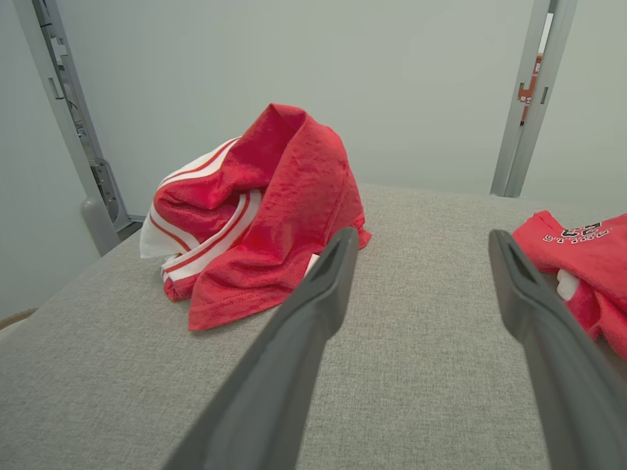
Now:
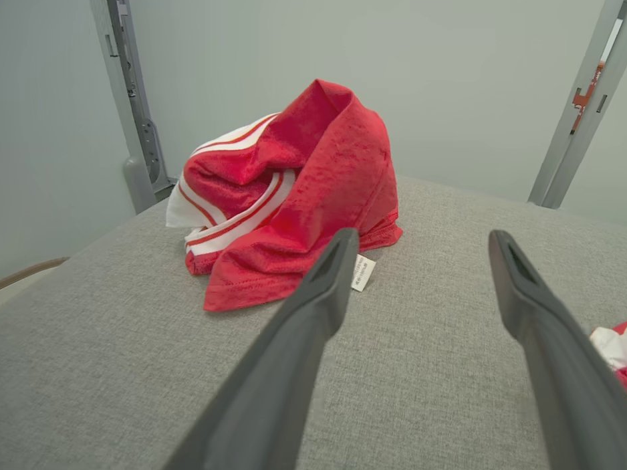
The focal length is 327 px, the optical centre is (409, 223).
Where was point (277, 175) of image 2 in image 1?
[244, 196]
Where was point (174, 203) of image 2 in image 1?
[146, 234]
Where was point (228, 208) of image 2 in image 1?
[200, 232]
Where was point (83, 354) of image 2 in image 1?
[77, 388]
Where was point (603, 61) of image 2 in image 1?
[541, 53]
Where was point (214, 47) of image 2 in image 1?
[162, 79]
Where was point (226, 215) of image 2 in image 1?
[199, 239]
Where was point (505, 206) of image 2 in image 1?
[465, 200]
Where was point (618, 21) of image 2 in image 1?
[549, 15]
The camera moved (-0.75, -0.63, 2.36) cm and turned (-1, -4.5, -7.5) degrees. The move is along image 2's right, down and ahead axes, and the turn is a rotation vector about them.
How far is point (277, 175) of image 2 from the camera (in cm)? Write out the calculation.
Same point in image 1: (244, 196)
Lens distortion: small
Without the rotation = (244, 196) rotated by (1, 4.5, 7.5) degrees = (280, 172)
Shift in x = 280 − 277 = 3 px, too small to triangulate
Depth ≈ 25.5 cm
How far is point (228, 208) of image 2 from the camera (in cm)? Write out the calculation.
Same point in image 1: (200, 232)
Lens distortion: small
Without the rotation = (200, 232) rotated by (1, 4.5, 7.5) degrees = (235, 202)
Shift in x = 235 − 228 = 7 px, too small to triangulate
Depth ≈ 24.0 cm
